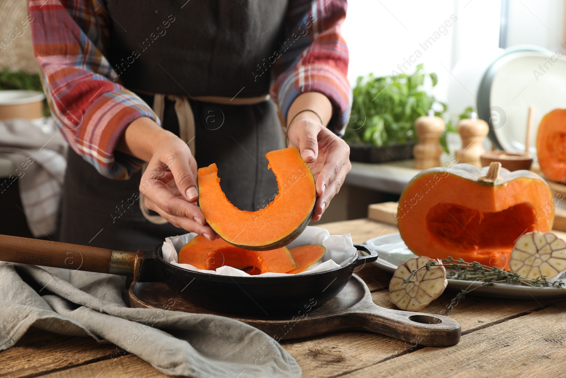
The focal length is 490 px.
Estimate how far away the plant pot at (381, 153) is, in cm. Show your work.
Edge pixels: (350, 153), (412, 152)
Physical size ≈ 30.4 cm
Size in pixels = √((412 − 350)² + (153 − 152)²) = 62 px
Depth = focal length × physical size ÷ size in pixels = 490 × 30.4 ÷ 62 = 240.3 cm
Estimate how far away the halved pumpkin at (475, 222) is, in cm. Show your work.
Edge pixels: (398, 207), (552, 223)
Physical size ≈ 30.6 cm
Size in pixels = √((552 − 398)² + (223 − 207)²) = 155 px
Depth = focal length × physical size ÷ size in pixels = 490 × 30.6 ÷ 155 = 96.7 cm
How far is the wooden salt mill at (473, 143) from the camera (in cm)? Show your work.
Edge pixels: (474, 112), (465, 162)
Physical size ≈ 20.0 cm
Size in pixels = √((474 − 465)² + (162 − 112)²) = 51 px
Depth = focal length × physical size ÷ size in pixels = 490 × 20.0 ÷ 51 = 192.2 cm
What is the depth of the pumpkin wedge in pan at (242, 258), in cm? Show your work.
Edge pixels: (180, 250), (297, 266)
Physical size ≈ 19.0 cm
Size in pixels = √((297 − 180)² + (266 − 250)²) = 118 px
Depth = focal length × physical size ÷ size in pixels = 490 × 19.0 ÷ 118 = 78.9 cm
